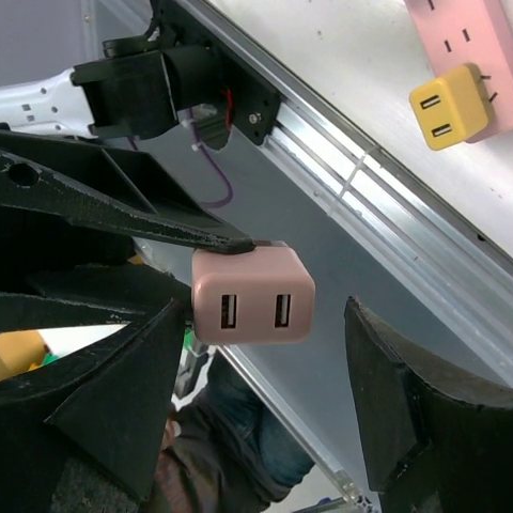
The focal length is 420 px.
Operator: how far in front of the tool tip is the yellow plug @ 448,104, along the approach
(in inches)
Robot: 5
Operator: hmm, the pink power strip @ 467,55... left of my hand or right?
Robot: right
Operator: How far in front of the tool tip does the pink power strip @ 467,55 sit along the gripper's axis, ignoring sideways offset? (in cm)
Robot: 18
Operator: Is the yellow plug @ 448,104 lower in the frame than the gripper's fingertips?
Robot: no
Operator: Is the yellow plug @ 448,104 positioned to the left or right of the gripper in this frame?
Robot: right
